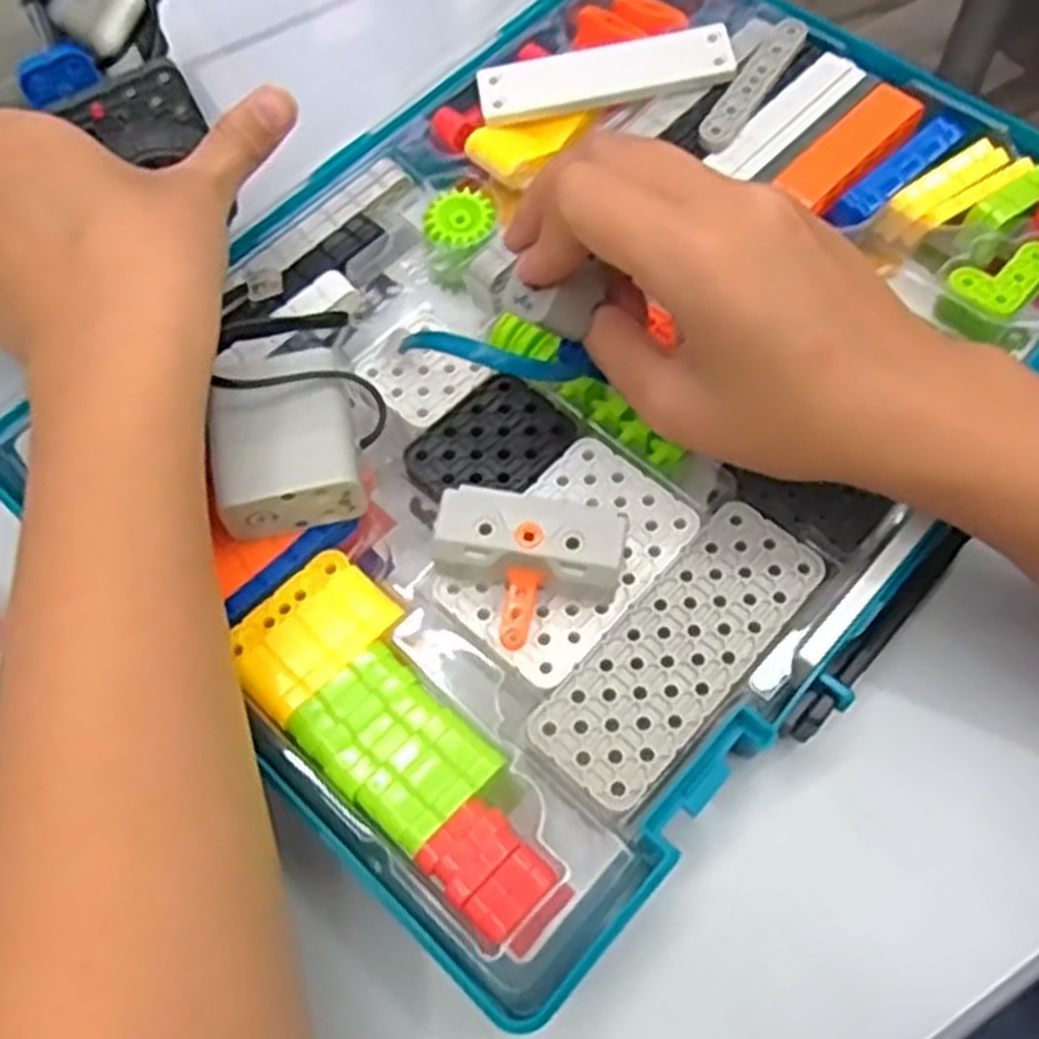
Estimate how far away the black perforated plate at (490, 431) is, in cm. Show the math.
Edges: (430, 499), (548, 399)
Real size ≈ 5.1 cm
Size in pixels = √((548 - 430)² + (499 - 399)²) = 155 px
Focal length ≈ 990 px
Distance = focal length · real size / size in pixels = 990 · 5.1 / 155 = 32.6 cm
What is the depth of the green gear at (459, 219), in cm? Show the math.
Edges: (421, 220), (498, 220)
Real size ≈ 2.9 cm
Size in pixels = 498 - 421 = 77 px
Distance = focal length · real size / size in pixels = 990 · 2.9 / 77 = 37.3 cm
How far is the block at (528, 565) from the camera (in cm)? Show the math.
Edges: (431, 552), (624, 552)
Real size ≈ 5.6 cm
Size in pixels = 624 - 431 = 193 px
Distance = focal length · real size / size in pixels = 990 · 5.6 / 193 = 28.7 cm
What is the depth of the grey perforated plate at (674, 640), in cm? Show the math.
Edges: (778, 527), (570, 782)
Real size ≈ 9.7 cm
Size in pixels = √((778 - 570)² + (782 - 527)²) = 329 px
Distance = focal length · real size / size in pixels = 990 · 9.7 / 329 = 29.2 cm
